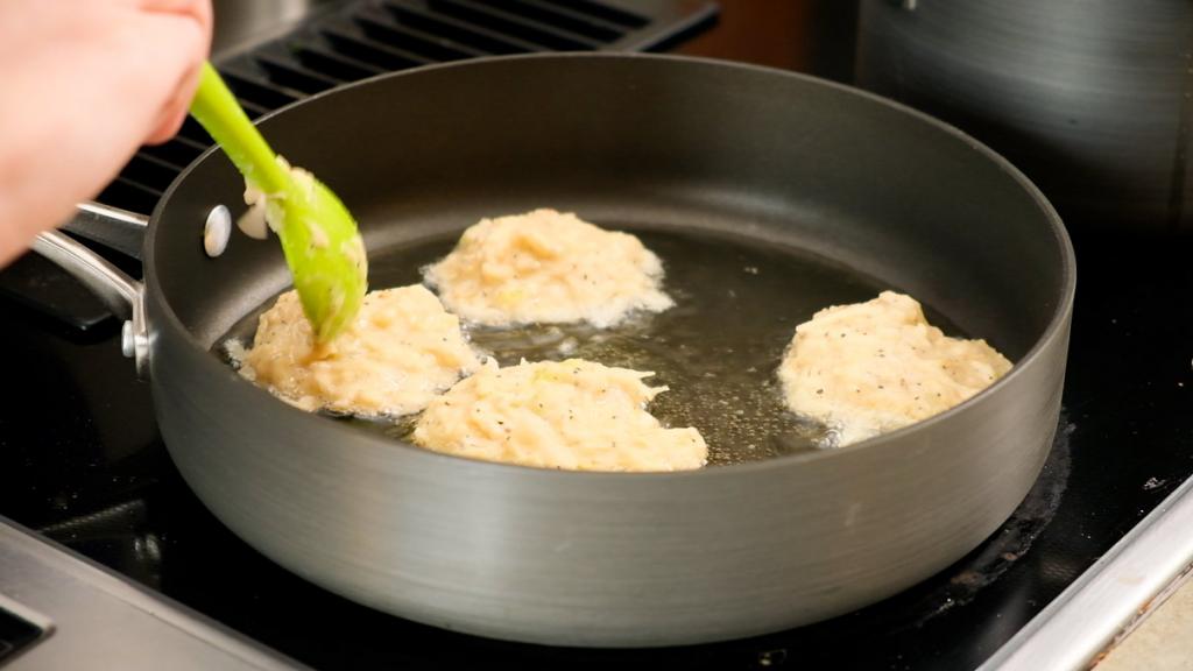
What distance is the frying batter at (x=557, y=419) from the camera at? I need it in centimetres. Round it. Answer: Around 76cm
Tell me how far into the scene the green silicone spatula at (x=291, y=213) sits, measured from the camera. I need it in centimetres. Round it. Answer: Around 75cm
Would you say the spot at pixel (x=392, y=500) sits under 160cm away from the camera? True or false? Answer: True
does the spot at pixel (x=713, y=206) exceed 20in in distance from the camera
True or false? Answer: True
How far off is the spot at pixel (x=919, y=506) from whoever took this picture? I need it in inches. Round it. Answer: Around 26in
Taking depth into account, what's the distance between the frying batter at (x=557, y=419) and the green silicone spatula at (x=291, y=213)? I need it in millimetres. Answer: Around 106mm
